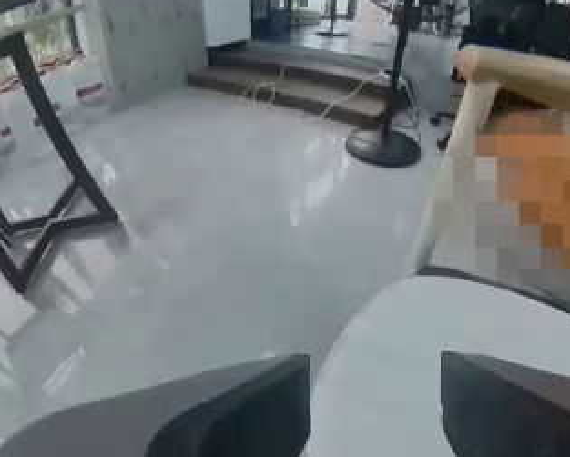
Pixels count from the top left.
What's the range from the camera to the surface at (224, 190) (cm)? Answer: I'd estimate 121.4cm.
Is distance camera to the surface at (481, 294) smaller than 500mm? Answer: Yes
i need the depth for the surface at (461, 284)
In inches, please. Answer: Estimated at 10.8in.
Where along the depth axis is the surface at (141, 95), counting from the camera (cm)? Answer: About 218.2cm.
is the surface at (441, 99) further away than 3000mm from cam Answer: No
